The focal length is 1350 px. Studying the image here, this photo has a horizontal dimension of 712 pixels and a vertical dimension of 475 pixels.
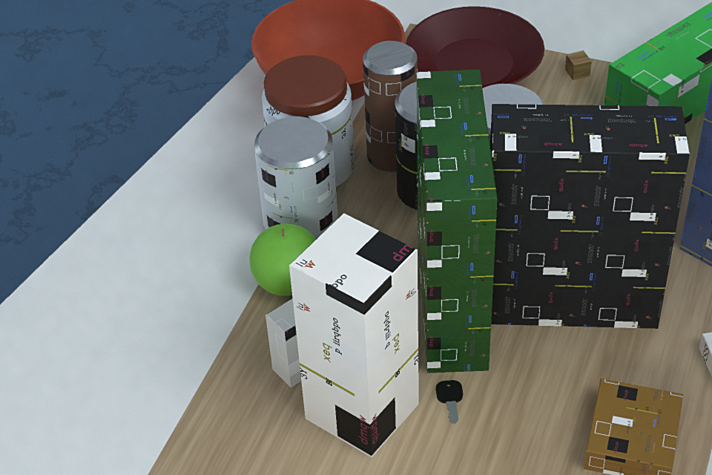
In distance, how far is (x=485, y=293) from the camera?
1132 millimetres

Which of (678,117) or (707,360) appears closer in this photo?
(678,117)

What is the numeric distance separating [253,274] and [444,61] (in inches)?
15.63

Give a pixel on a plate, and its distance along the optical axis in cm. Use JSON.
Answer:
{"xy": [478, 44], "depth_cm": 153.6}

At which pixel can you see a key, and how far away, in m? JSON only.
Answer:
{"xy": [450, 396], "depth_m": 1.182}

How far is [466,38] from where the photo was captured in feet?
5.067

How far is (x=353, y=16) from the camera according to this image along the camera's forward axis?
152.7cm

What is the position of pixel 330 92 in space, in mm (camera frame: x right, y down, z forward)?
(-25, -140, 1306)

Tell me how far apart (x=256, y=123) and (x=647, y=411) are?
1.804ft

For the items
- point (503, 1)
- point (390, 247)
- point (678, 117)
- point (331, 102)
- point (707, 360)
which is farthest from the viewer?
point (503, 1)

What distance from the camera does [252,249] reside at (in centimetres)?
125.6

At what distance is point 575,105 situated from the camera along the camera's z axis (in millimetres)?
1129

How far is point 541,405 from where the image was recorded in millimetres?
1175

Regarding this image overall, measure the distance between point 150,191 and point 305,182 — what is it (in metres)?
0.208

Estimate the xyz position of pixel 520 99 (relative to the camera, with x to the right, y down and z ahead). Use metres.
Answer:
(0.172, -0.144, 1.415)

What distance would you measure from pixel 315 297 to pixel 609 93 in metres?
0.520

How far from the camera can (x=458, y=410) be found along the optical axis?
1.175 metres

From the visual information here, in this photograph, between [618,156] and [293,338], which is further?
[293,338]

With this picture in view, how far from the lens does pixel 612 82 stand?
1406 millimetres
